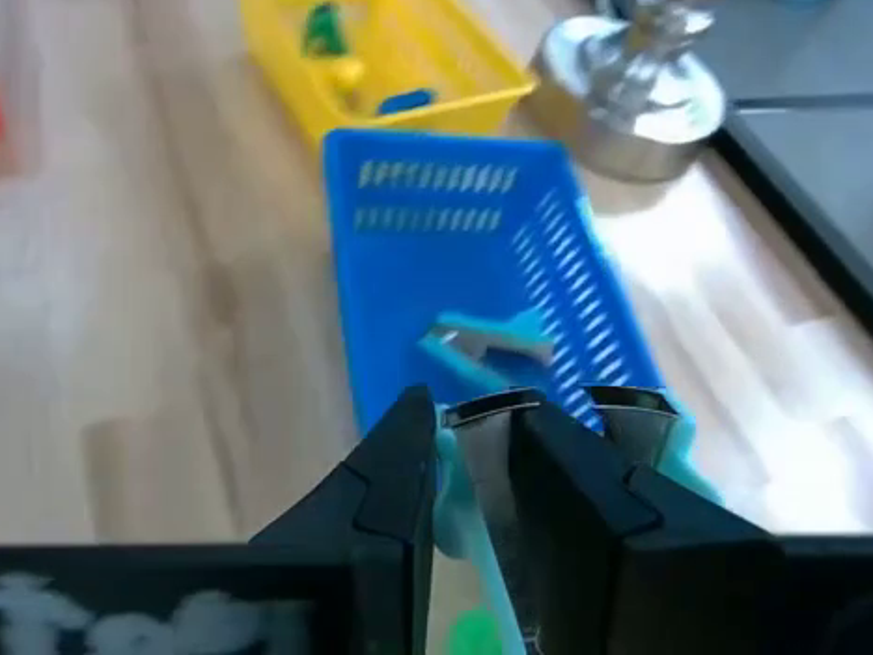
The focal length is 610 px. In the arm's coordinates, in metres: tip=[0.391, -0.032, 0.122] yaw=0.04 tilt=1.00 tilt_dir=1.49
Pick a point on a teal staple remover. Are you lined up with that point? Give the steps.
Teal staple remover: pixel (487, 338)
Where the gripper would land if it went straight down: (482, 419)
Offset right in the picture ≈ 0.039 m
Offset up in the picture ≈ 0.102 m
Picture right, in the arm's axes = (cos(yaw), sin(yaw)) = (cos(0.04), sin(0.04)) = (0.999, 0.040)
Picture up, in the arm's axes = (-sin(yaw), cos(yaw)) = (-0.040, 0.999)
Move = offset right · picture right + offset up · picture up = 0.039 · (0.999, 0.040) + 0.102 · (-0.040, 0.999) = (0.035, 0.103) m
Target = tip + move = (0.391, -0.032) + (0.035, 0.103) = (0.426, 0.071) m
Length of the move = √(0.035² + 0.103²) = 0.109 m
Lined up (within 0.02 m)? 0.109 ≥ 0.02, so no
